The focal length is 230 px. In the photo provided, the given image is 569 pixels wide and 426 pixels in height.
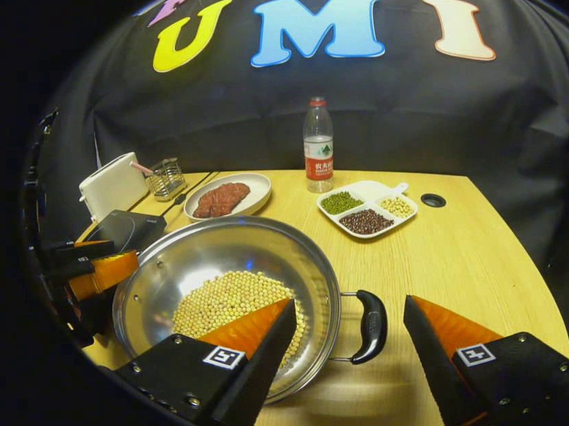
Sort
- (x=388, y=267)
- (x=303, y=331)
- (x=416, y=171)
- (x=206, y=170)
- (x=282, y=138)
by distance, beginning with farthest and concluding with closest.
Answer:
(x=206, y=170) > (x=282, y=138) > (x=416, y=171) > (x=388, y=267) > (x=303, y=331)

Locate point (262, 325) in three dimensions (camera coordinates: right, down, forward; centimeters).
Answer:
(-1.7, 7.5, 11.5)

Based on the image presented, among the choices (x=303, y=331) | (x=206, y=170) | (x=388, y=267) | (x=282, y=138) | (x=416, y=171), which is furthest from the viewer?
(x=206, y=170)

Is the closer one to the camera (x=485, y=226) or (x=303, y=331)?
(x=303, y=331)

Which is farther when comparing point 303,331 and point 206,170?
point 206,170

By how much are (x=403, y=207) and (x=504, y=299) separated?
249 millimetres

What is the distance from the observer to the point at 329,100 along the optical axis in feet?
1.496

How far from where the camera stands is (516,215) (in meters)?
0.347

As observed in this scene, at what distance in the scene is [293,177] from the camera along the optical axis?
56.8 centimetres

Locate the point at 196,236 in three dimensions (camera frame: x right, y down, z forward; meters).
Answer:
(-0.125, 0.036, 0.289)

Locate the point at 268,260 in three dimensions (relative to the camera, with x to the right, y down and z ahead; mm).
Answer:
(-22, 66, 268)

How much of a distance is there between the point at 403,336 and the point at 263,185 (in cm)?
44.8

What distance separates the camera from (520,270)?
16.2 cm

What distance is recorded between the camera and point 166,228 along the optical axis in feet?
1.437

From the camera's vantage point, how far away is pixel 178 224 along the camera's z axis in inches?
17.44

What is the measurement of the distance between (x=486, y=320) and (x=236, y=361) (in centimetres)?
25.9

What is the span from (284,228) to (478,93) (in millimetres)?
536

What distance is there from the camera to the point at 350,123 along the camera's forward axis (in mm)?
469

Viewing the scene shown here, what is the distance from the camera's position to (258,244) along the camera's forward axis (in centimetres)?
27.7

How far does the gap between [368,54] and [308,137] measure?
28.1 cm

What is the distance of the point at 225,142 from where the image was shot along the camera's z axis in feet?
2.038

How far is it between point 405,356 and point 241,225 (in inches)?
10.10

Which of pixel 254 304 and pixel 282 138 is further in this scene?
pixel 282 138
